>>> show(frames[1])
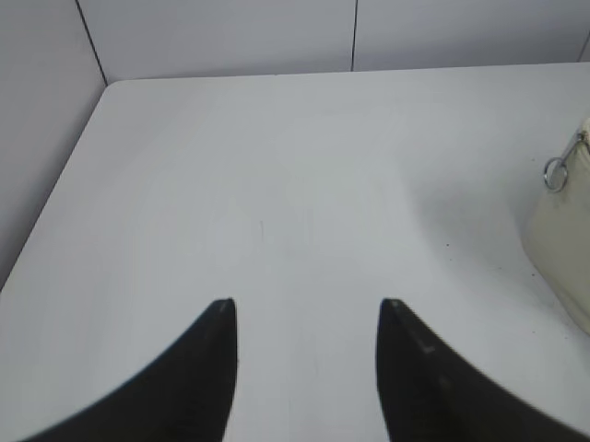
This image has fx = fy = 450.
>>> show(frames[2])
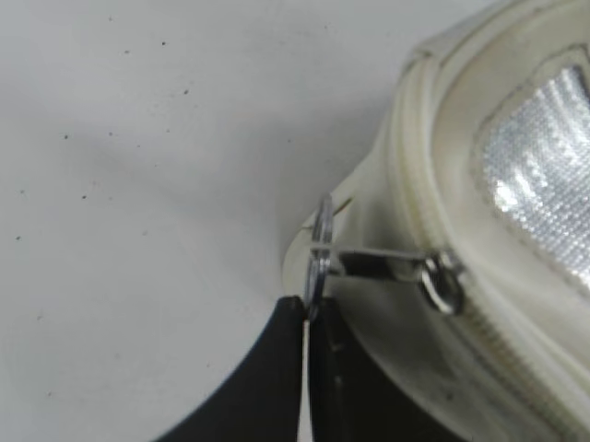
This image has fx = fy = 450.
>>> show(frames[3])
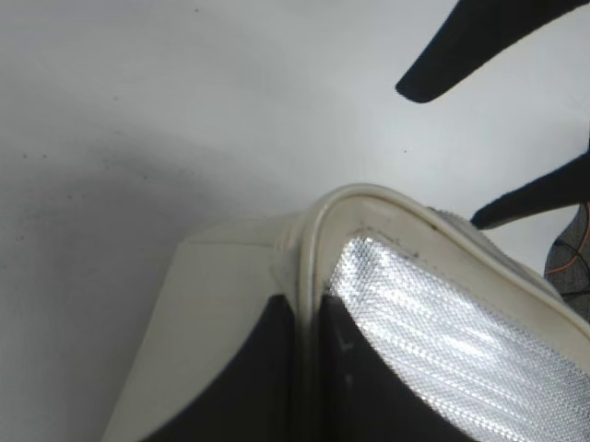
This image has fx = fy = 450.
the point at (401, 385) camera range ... 0.078 metres.
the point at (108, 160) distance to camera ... 0.252 metres.
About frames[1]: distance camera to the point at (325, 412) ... 0.349 metres.
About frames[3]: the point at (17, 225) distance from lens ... 0.233 metres.
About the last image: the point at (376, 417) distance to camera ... 0.068 metres.
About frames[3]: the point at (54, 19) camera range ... 0.256 metres.
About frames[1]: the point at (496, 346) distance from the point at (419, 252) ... 0.111 metres.
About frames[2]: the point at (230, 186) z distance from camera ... 0.224 metres.
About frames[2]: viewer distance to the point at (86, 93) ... 0.226 metres.
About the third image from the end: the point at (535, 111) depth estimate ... 0.620 metres.
